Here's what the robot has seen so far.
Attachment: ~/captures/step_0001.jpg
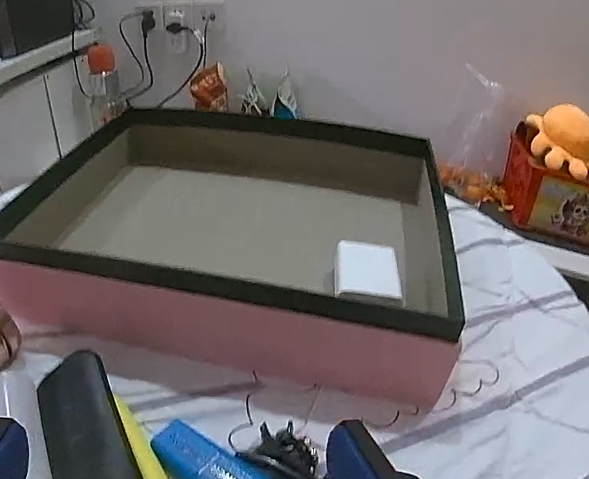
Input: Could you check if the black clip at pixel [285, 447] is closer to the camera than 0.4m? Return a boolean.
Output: True
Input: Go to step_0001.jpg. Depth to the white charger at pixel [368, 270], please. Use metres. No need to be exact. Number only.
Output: 0.29
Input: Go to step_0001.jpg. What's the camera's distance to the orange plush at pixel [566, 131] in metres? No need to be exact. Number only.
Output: 0.96
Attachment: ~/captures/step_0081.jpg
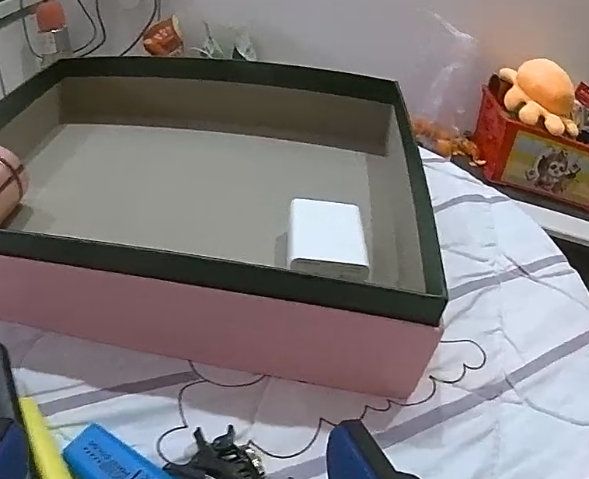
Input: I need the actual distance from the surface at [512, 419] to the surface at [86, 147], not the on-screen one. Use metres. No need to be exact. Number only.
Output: 0.34
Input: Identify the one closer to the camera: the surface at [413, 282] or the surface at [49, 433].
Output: surface at [49, 433]
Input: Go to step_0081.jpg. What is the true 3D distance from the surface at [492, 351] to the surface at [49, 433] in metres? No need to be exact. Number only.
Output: 0.21
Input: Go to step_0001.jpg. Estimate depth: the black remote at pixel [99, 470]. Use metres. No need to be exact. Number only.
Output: 0.17
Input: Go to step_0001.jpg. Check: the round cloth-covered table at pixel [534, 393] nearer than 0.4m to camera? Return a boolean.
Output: True
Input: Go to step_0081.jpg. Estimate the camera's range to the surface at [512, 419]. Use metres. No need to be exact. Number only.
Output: 0.20
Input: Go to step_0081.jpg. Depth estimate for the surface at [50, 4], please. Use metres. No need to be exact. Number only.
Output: 0.94
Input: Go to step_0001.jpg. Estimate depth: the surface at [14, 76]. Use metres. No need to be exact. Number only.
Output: 0.88
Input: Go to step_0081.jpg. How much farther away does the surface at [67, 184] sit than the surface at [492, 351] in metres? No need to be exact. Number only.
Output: 0.07
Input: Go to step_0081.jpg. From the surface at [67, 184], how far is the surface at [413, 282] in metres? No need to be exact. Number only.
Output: 0.23
